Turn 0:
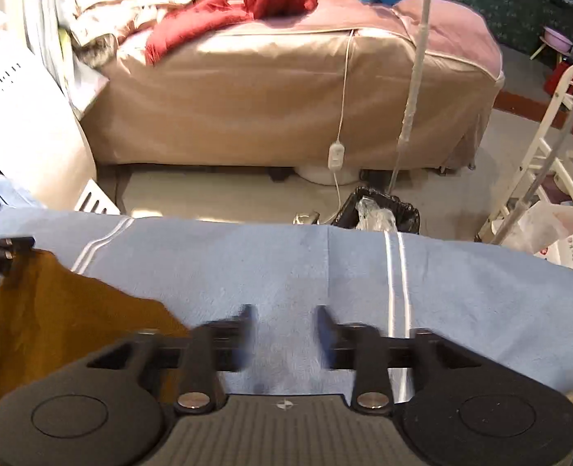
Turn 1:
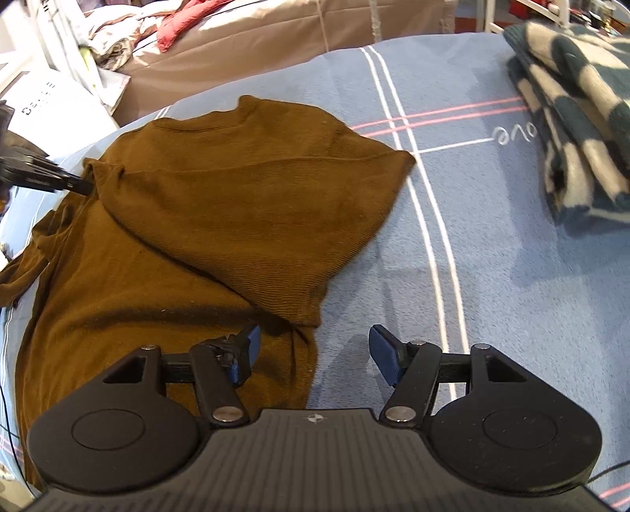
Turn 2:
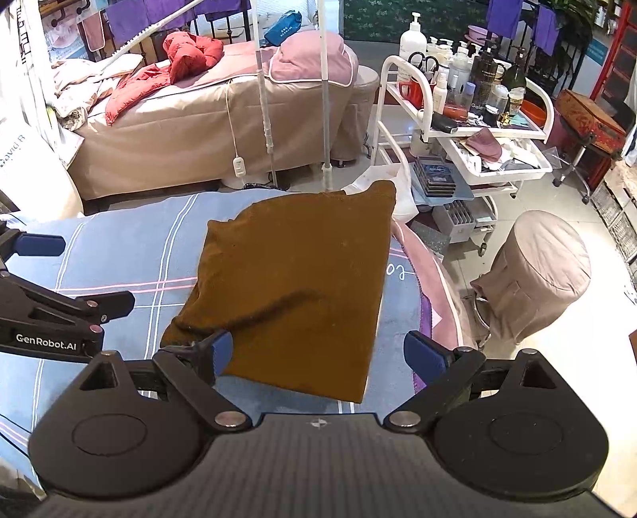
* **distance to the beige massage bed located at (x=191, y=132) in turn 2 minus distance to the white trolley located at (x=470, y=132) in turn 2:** 47.2 cm.
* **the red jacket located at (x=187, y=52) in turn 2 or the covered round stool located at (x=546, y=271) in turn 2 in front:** The covered round stool.
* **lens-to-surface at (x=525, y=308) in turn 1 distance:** 15.5 cm.
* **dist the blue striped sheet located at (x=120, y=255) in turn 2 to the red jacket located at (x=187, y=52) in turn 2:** 90.8 cm.
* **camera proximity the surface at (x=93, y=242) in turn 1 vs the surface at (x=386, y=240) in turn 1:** The surface at (x=386, y=240) in turn 1.
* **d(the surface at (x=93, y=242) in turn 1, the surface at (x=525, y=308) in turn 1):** 41.9 cm.
